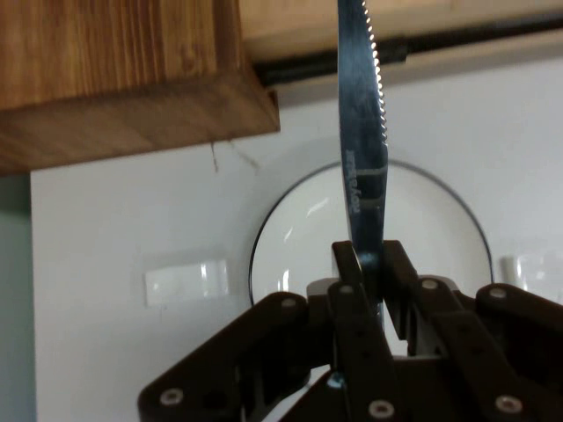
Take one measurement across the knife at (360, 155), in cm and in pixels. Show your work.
Physical size ≈ 1.6 cm
Endpoints: (341, 157), (387, 154)
Size in the image = √((387 − 341)² + (157 − 154)²) = 46 px
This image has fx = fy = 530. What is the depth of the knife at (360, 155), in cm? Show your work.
Distance = focal length × physical size / size in the image = 530 × 1.6 / 46 = 18.4 cm
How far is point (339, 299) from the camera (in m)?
0.143
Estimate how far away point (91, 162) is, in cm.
49.4
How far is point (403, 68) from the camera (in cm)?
45.6
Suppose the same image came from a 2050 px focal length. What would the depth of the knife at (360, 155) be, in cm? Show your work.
Distance = focal length × physical size / size in the image = 2050 × 1.6 / 46 = 71.3 cm
